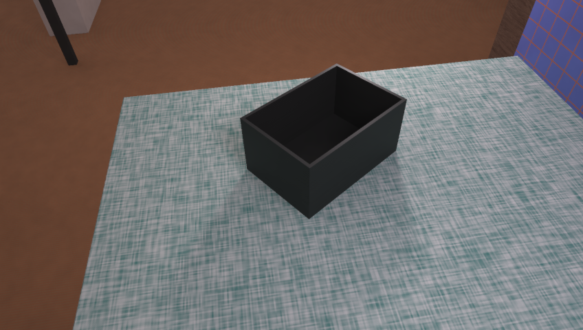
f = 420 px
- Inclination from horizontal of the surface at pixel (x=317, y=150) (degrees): 0 degrees
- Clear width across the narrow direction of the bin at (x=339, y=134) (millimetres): 133 mm
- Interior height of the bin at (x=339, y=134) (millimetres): 101 mm
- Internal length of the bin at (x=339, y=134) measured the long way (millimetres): 198 mm
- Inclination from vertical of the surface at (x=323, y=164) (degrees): 0 degrees
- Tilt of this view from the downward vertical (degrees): 45 degrees
